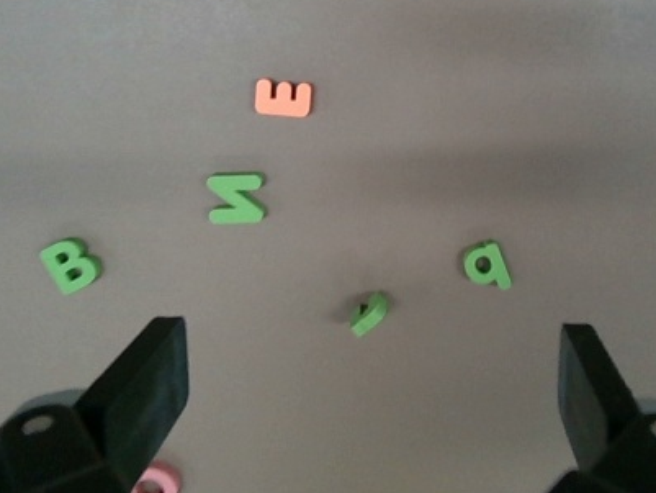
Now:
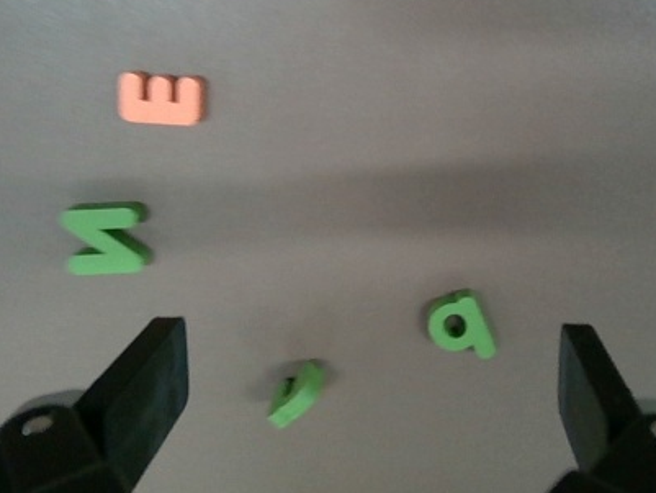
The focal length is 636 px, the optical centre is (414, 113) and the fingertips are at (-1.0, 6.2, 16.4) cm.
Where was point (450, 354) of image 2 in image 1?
[479, 286]
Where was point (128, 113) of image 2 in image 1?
[260, 108]
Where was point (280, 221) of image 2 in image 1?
[361, 187]
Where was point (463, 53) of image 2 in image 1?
[492, 70]
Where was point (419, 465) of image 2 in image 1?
[455, 371]
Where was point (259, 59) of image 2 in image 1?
[352, 71]
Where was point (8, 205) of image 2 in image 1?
[168, 172]
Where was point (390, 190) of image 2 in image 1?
[438, 167]
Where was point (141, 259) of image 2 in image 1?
[261, 213]
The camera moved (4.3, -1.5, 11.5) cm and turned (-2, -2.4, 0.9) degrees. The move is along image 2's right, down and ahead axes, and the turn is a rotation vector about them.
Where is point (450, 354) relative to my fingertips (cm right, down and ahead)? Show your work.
In image 1: (479, 286)
Lens distortion: small
Corrected for the turn = (479, 286) rotated by (2, 2.4, -0.9) degrees = (508, 262)
Disparity in y = 262 - 354 = -92 px
Pixels from centre = 262 - 113 = 149 px
Depth = (focal length × move down - pixels from centre × move ahead) / disparity = (636 × (-1.5) - 149 × 11.5) / (-92) = (-954 - 1713.5) / (-92) = -2667.5 / (-92) = 29.0 cm
Right of the camera = (x - centre x) × depth / focal length = (450 - 414) × 29.0 / 636 = 1.6 cm
Down from the camera = (y - centre y) × depth / focal length = (354 - 113) × 29.0 / 636 = 11.0 cm
From the fingertips = (right, down, depth) - fingertips = (1.6, 11.0, 29.0) - (-1.0, 6.2, 16.4) = (2.6, 4.8, 12.6) cm
Between the fingers? no
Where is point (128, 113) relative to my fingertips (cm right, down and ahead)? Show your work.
In image 1: (260, 108)
Lens distortion: small
Corrected for the turn = (260, 108) rotated by (2, 2.4, -0.9) degrees = (288, 88)
Disparity in x = 288 - 128 = 160 px
Pixels from centre = 288 - 414 = -126 px
Depth = (focal length × move right - pixels from centre × move ahead) / disparity = (636 × 4.3 - (-126) × 11.5) / 160 = (2734.8 - (-1449)) / 160 = 4183.8 / 160 = 26.1 cm
Right of the camera = (x - centre x) × depth / focal length = (128 - 414) × 26.1 / 636 = -11.7 cm
Down from the camera = (y - centre y) × depth / focal length = (113 - 113) × 26.1 / 636 = 0.0 cm
From the fingertips = (right, down, depth) - fingertips = (-11.7, 0.0, 26.1) - (-1.0, 6.2, 16.4) = (-10.7, -6.2, 9.7) cm
Between the fingers? no
